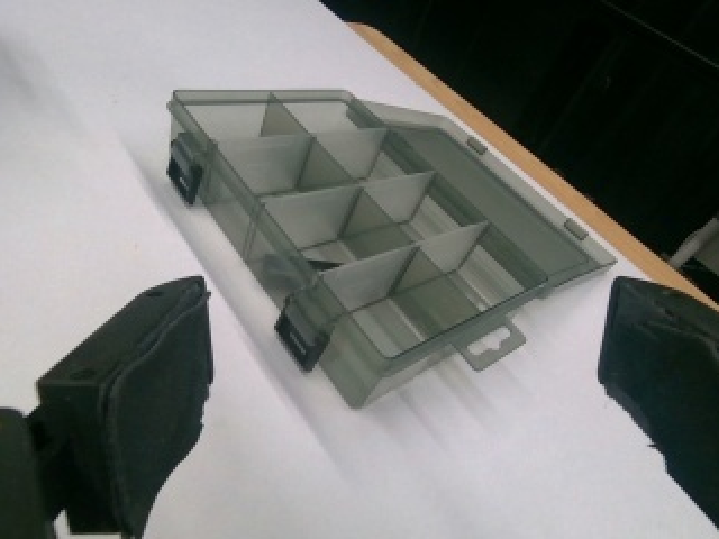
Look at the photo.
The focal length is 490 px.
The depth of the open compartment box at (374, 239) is 0.27 metres.
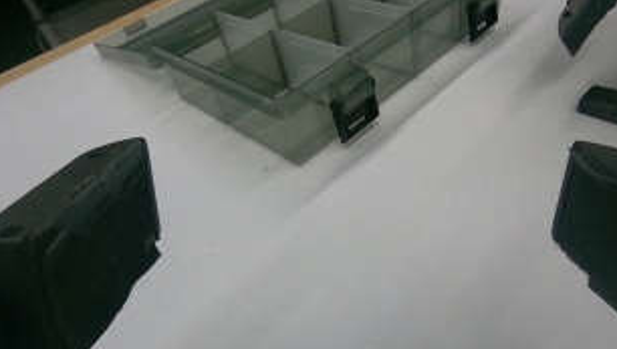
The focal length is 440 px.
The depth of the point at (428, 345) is 0.14 metres.
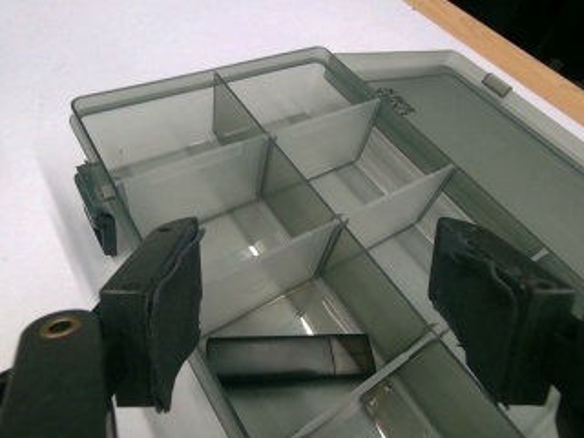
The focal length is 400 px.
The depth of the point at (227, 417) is 0.10 metres.
